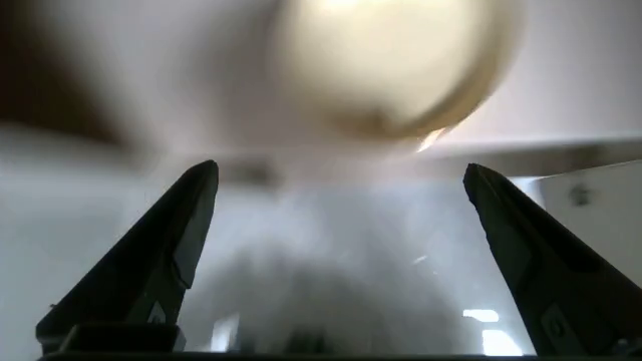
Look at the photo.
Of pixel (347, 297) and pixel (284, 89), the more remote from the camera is pixel (347, 297).
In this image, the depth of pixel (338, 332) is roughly 61.9 centimeters.
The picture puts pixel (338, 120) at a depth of 26.0 centimeters.
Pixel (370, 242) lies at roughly 60.4 centimeters from the camera.
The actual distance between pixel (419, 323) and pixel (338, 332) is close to 15.1 centimeters.
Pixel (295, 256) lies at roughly 63.9 centimeters from the camera.
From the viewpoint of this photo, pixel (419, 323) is 58.5 centimeters away.
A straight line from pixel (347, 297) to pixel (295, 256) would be 12.5 centimeters long.
